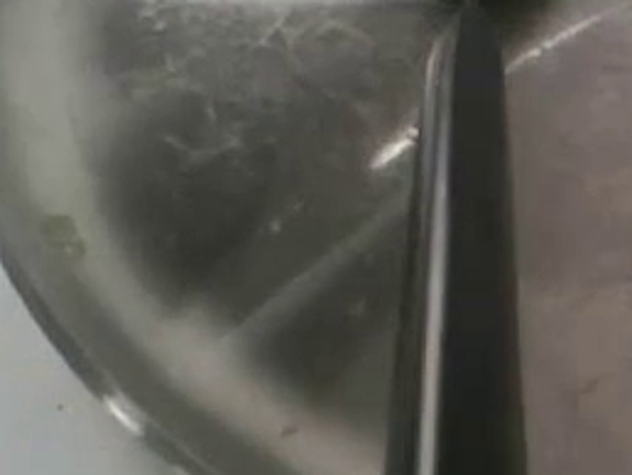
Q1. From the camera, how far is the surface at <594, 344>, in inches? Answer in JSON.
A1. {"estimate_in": 8.0}

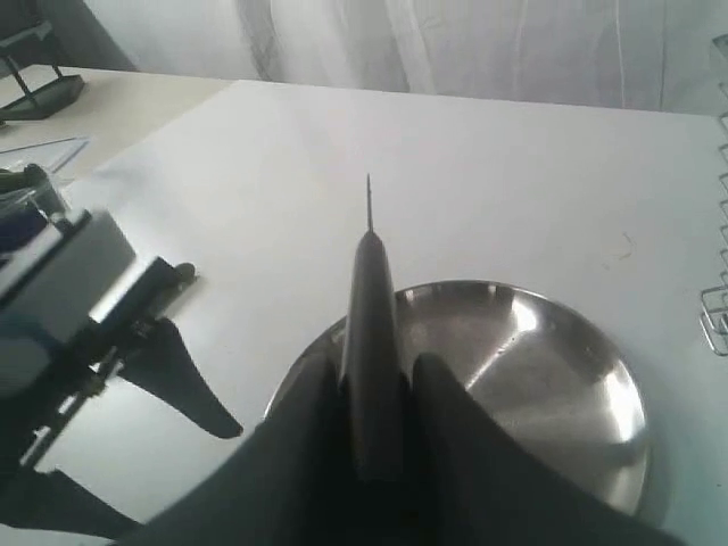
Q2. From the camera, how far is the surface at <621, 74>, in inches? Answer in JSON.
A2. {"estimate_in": 28.4}

